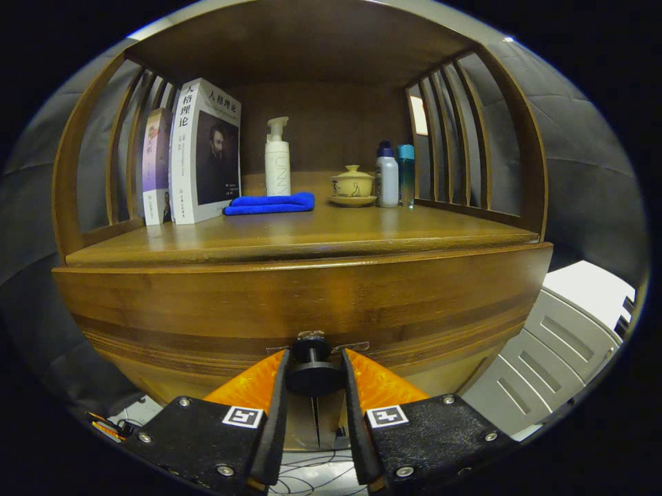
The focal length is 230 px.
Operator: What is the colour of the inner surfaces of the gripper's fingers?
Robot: Orange.
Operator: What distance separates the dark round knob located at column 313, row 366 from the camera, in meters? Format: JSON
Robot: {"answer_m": 0.11}
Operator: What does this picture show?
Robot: The picture shows a robotic or hand-held gripper at the knob of a wooden drawer, beneath a shelf holding books, bottles and other small items.
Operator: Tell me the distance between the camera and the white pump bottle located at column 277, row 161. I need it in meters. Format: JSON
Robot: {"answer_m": 0.35}
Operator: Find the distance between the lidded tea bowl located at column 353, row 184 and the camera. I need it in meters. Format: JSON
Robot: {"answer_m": 0.36}
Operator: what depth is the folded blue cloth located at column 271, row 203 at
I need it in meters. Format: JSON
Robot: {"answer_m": 0.33}
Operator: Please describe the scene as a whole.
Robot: A wooden shelf unit with slatted sides holds several items, including upright books, a pump bottle, a folded cloth, a lidded tea bowl on a saucer and a couple of other bottles. Below the shelf is a wooden drawer front with a dark round knob, and a gripper with orange fingers is positioned in front of it. Dark material surrounds the unit, and a pale cabinet with drawers stands to the right.
